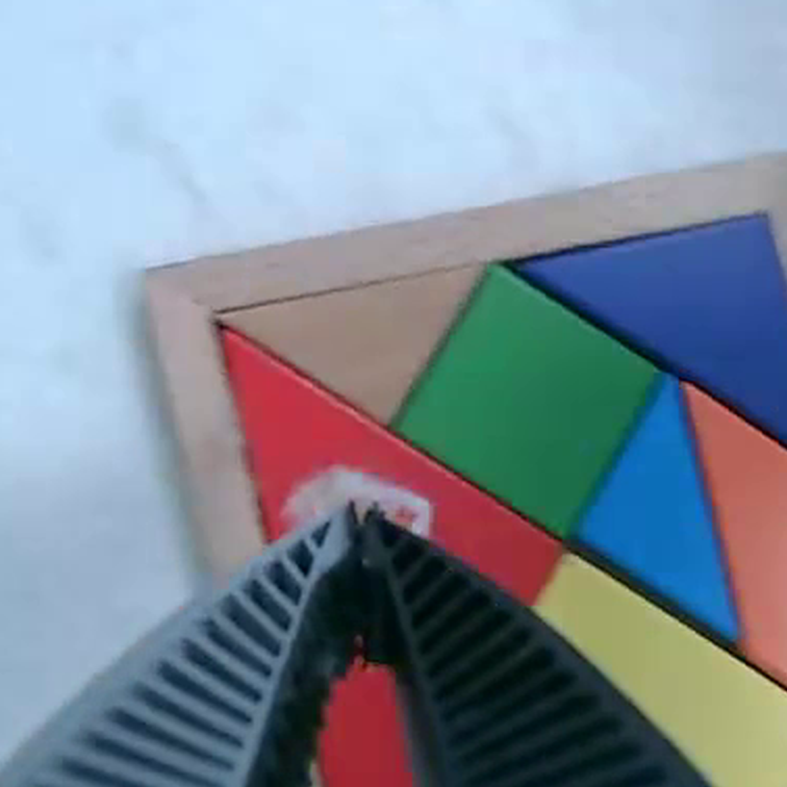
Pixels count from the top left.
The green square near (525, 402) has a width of 1.4 inches.
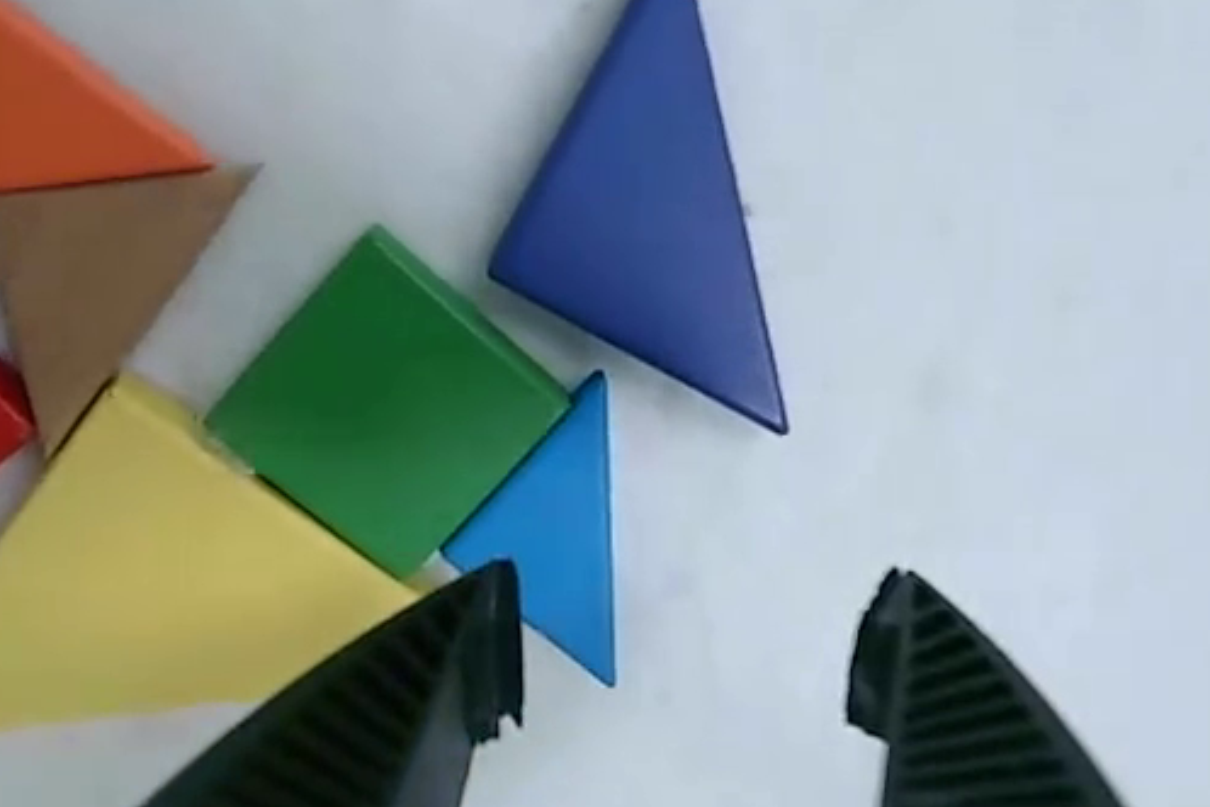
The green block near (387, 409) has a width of 1.4 inches.
